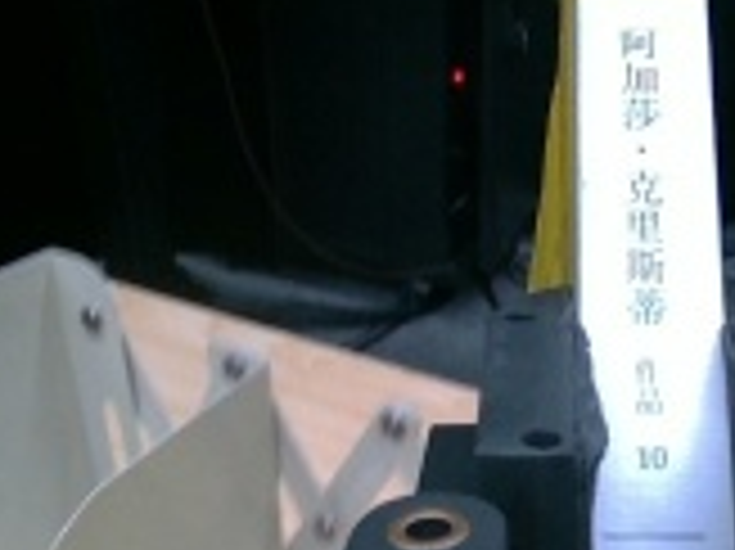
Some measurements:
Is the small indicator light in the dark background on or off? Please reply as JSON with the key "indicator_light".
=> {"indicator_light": "on"}
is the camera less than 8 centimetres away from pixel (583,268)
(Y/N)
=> N
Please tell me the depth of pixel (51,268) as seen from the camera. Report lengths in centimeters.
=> 33.1 centimetres
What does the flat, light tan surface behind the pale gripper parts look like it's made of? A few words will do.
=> Wood, or a wood-look material
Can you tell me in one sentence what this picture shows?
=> A white spine with Chinese lettering stands on the right beside something yellow, with pale gripper parts and a dark mechanical part in the foreground against a dark background.
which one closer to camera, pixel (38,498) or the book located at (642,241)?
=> the book located at (642,241)
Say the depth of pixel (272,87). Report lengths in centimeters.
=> 181.3 centimetres
